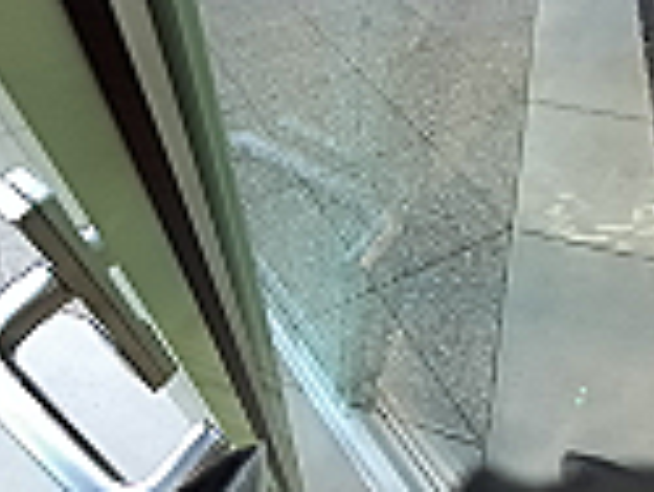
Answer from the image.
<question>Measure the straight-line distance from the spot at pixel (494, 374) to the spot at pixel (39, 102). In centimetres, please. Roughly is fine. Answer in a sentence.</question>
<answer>The straight-line distance between the spot at pixel (494, 374) and the spot at pixel (39, 102) is 115 centimeters.</answer>
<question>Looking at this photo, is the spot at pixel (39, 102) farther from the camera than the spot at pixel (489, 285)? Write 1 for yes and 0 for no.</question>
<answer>0</answer>
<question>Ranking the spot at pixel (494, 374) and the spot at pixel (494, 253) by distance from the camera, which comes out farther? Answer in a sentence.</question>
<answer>From the camera's viewpoint, the farther of the spot at pixel (494, 374) and the spot at pixel (494, 253) is the spot at pixel (494, 253).</answer>
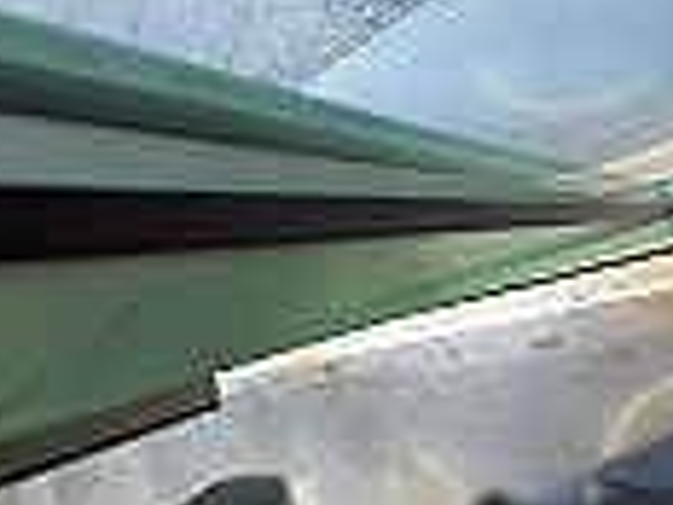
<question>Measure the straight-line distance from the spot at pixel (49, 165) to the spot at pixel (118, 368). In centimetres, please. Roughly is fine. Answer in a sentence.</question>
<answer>The straight-line distance between the spot at pixel (49, 165) and the spot at pixel (118, 368) is 6 centimeters.</answer>
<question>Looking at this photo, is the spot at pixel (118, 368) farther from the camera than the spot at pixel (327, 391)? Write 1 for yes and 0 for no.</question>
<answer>0</answer>
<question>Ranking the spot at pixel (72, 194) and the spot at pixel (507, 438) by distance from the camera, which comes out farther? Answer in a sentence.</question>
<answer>From the camera's viewpoint, the farther of the spot at pixel (72, 194) and the spot at pixel (507, 438) is the spot at pixel (507, 438).</answer>
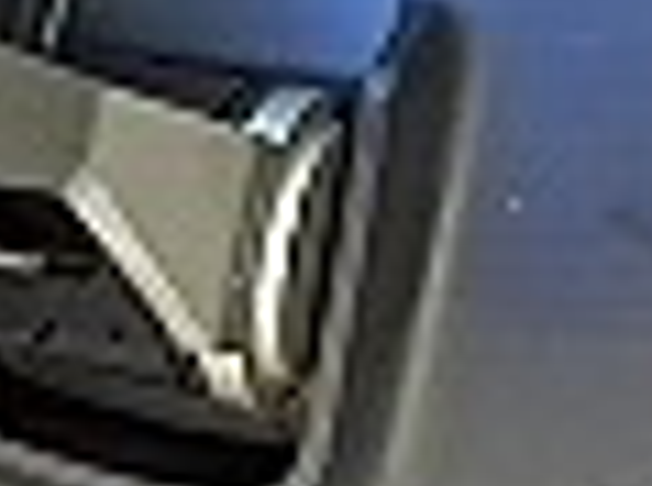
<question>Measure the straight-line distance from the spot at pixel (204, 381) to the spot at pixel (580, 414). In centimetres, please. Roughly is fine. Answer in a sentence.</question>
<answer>The straight-line distance between the spot at pixel (204, 381) and the spot at pixel (580, 414) is 14 centimeters.</answer>
